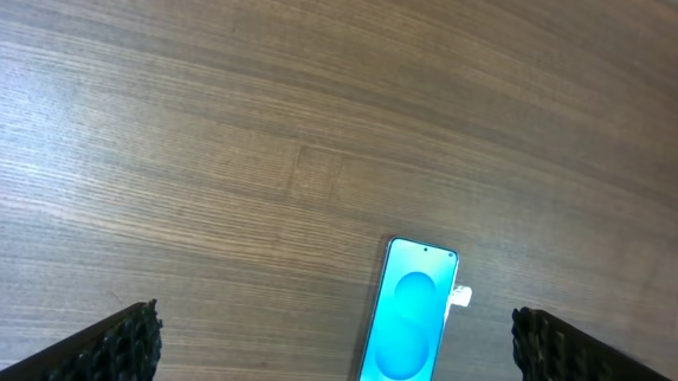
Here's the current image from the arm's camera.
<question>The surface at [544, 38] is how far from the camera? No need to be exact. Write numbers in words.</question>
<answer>Forty centimetres</answer>
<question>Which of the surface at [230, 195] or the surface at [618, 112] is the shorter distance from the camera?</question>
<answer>The surface at [230, 195]</answer>
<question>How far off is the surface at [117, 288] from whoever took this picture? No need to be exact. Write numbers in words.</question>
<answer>Twenty-eight centimetres</answer>
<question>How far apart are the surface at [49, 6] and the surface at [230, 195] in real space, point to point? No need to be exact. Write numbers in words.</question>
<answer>Eighteen centimetres</answer>
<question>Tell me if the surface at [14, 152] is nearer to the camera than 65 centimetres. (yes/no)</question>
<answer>Yes</answer>
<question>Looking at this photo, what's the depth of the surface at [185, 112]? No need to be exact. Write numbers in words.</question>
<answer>Thirty centimetres</answer>
